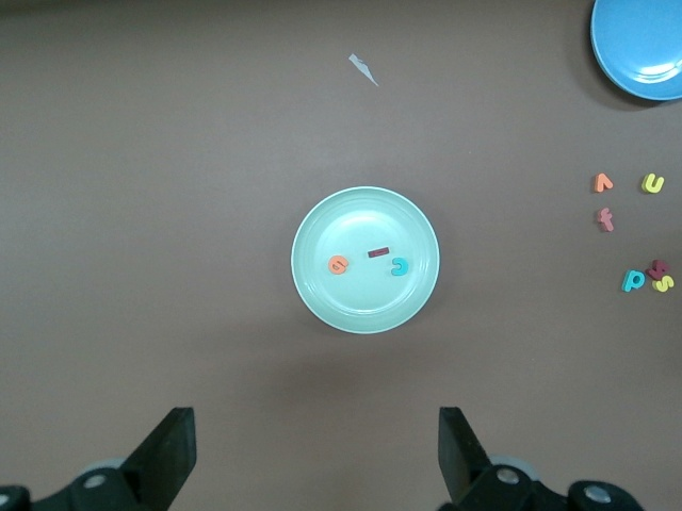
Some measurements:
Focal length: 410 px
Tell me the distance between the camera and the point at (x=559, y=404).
roughly 602 mm
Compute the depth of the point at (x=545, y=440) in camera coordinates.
roughly 606 mm
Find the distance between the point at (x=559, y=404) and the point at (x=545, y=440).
roughly 59 mm
